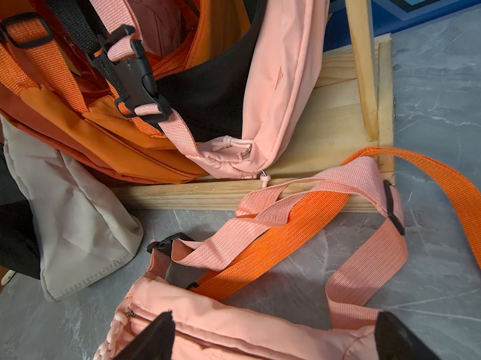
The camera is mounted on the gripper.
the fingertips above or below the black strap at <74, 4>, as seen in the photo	below
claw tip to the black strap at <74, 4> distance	27.0 cm
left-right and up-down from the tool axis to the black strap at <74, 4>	left by 16.5 cm; up by 13.1 cm
